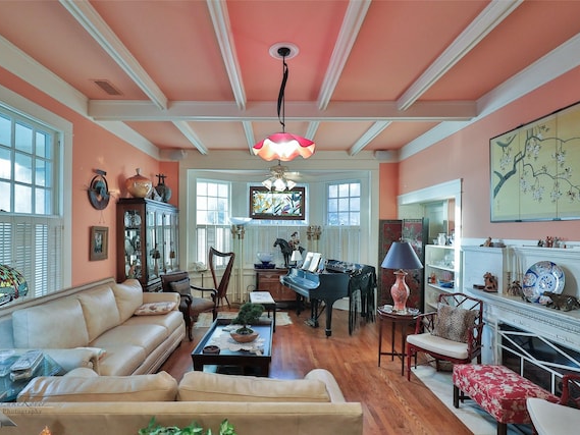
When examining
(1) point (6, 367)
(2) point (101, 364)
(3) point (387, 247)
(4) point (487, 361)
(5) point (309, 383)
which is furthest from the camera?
(3) point (387, 247)

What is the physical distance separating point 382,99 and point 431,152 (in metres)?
1.53

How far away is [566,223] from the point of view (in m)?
2.33

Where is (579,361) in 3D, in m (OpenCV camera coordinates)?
(2.01, 1.00, 2.14)

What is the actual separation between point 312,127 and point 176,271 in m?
3.22

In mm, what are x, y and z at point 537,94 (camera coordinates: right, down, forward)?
(2080, -1035, 2586)

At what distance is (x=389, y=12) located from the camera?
6.42 ft

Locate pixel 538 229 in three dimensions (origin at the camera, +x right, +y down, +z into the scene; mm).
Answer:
(2085, 103, 2582)

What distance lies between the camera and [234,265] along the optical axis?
6.26 m

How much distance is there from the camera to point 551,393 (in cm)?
230

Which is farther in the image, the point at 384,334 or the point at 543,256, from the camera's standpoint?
the point at 384,334

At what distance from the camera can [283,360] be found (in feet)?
11.8

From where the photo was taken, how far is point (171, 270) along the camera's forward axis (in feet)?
17.4

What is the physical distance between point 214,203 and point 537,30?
17.6 feet

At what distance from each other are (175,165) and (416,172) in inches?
164

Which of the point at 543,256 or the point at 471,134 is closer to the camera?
the point at 543,256

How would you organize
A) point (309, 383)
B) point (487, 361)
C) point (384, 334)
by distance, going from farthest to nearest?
1. point (384, 334)
2. point (487, 361)
3. point (309, 383)

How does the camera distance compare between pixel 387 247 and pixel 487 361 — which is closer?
pixel 487 361

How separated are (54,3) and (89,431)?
237 centimetres

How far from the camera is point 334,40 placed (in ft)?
7.40

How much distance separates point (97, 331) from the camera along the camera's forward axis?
297cm

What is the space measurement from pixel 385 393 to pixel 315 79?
2.98 meters

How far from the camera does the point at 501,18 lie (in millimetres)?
1901
